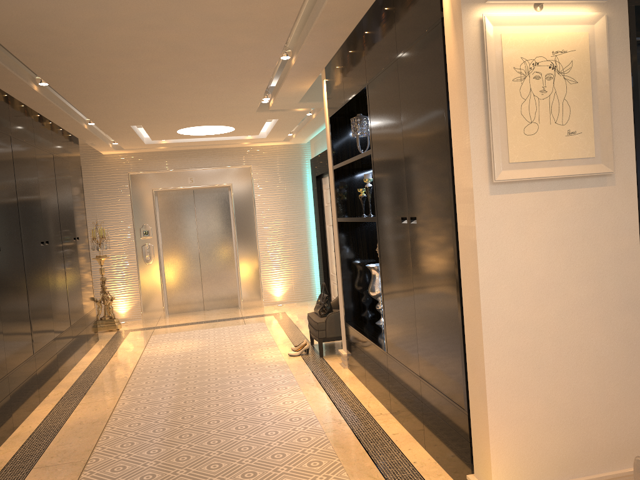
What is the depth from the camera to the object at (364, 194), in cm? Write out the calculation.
Opposite edges: (365, 173), (365, 217)
Real size across the line of sight ≈ 37.0 cm
Apparent size = 217 - 173 = 44 px
Focal length ≈ 550 px
Distance from the camera = focal length * real size / apparent size = 550 * 37.0 / 44 = 462.5 cm
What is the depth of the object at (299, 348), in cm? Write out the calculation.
Opposite edges: (288, 355), (310, 344)
Real size across the line of sight ≈ 25.5 cm
Apparent size = sqrt((310 - 288)^2 + (355 - 344)^2) = 25 px
Distance from the camera = focal length * real size / apparent size = 550 * 25.5 / 25 = 561.0 cm
